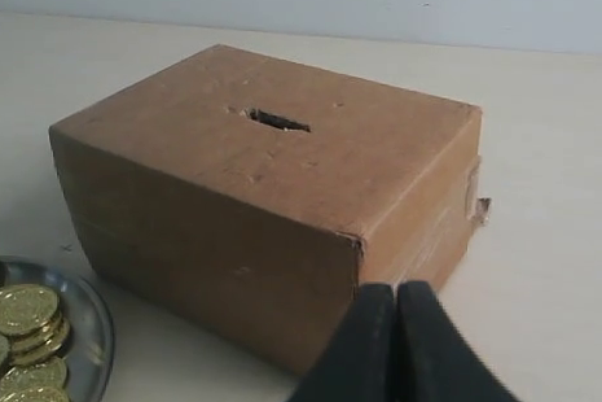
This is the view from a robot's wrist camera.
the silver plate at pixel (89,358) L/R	Left
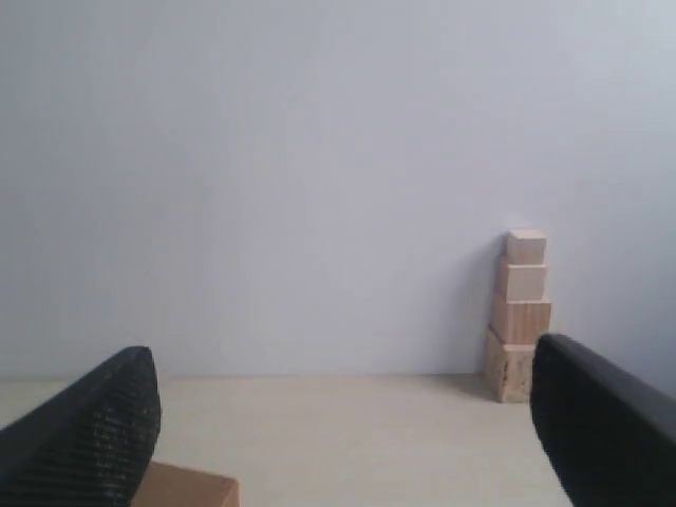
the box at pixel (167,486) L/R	Left
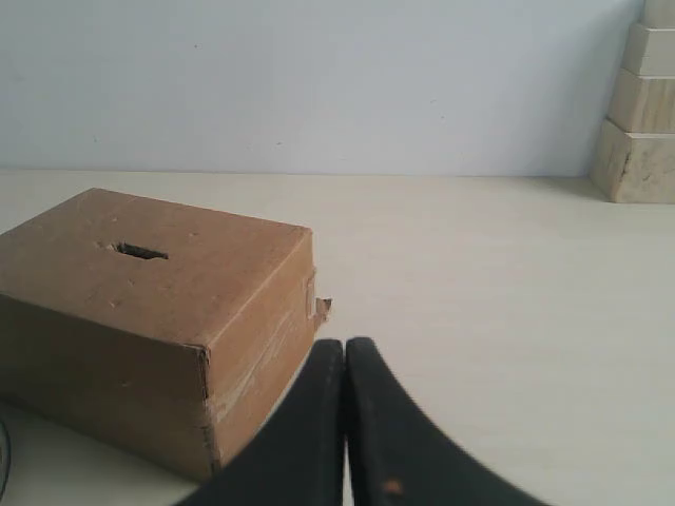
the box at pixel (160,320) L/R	Left
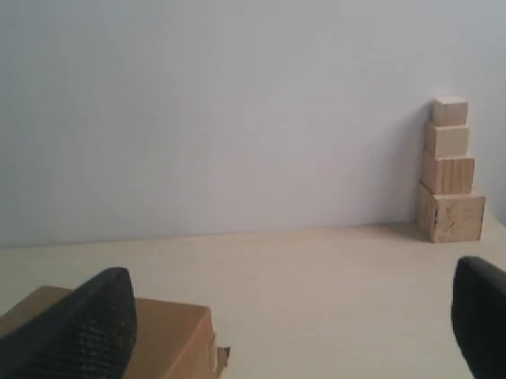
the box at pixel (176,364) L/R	Left
